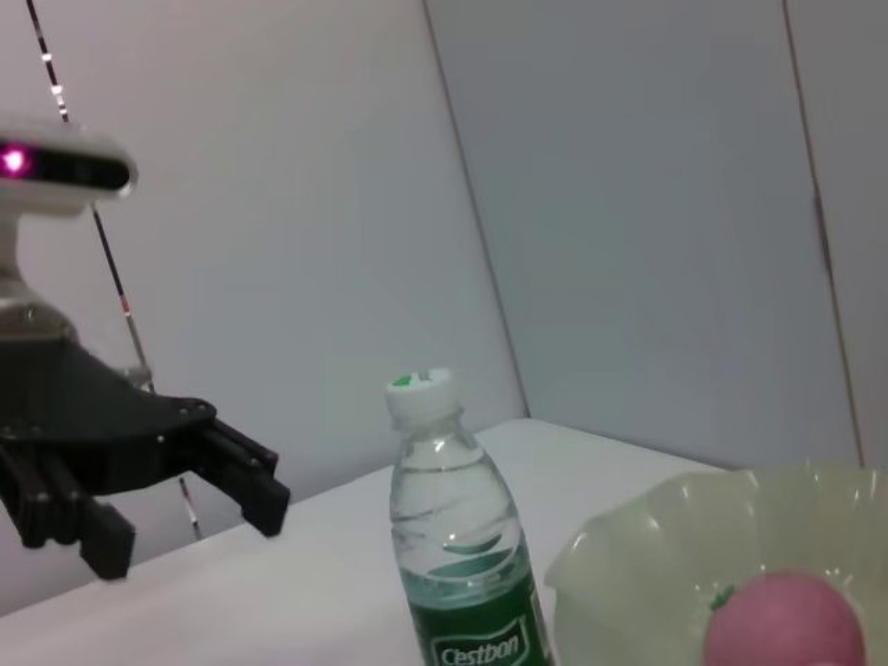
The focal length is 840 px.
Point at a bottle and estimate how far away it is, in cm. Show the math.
Location: (458, 534)
Edges: (393, 541), (516, 511)
Size in pixels = sqrt((516 - 393)**2 + (541 - 511)**2) = 127 px
True size ~ 5.6 cm
Depth = focal length * true size / size in pixels = 840 * 5.6 / 127 = 37.0 cm
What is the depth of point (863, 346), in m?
0.505
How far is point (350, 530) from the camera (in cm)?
70.3
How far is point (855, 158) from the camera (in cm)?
47.2
